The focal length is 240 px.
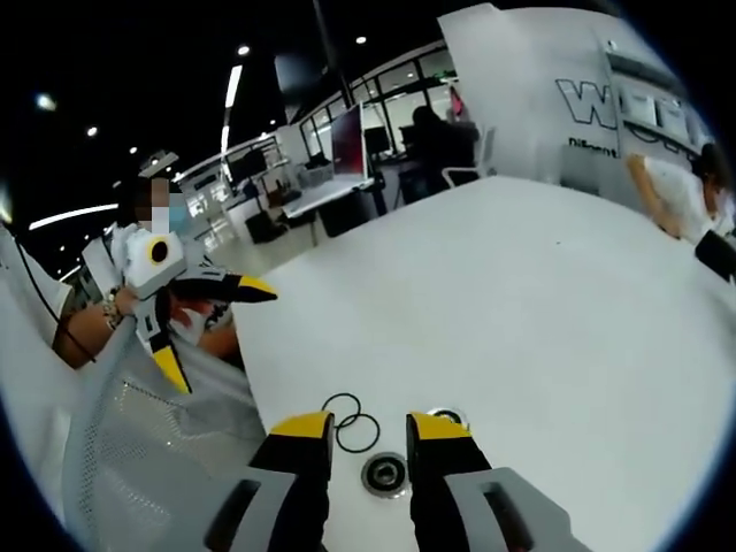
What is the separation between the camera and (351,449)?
19.6cm

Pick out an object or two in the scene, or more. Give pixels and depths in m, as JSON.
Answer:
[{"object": "metal wheel", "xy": [382, 472], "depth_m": 0.156}]

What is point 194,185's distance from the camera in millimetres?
3795

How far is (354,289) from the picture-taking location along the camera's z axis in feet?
1.360

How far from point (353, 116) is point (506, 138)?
6.304 ft

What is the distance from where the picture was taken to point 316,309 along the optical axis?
0.392m

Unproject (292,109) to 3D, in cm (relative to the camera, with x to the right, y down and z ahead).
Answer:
(-26.2, -61.9, 61.1)

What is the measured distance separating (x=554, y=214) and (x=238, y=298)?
2.401 ft

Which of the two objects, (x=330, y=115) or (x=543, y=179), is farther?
(x=330, y=115)

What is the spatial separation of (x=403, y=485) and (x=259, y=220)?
147.85 inches

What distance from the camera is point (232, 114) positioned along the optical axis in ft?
9.082

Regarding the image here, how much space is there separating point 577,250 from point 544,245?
0.078 m

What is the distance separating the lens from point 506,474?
50 mm

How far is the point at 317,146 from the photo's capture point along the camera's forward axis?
4488 millimetres

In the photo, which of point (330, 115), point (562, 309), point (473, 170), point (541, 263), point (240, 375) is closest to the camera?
point (562, 309)

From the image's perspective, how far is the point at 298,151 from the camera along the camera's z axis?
4560 millimetres

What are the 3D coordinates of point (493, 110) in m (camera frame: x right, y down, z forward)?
(1.133, -1.688, 1.542)

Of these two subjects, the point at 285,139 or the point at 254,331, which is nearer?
the point at 254,331
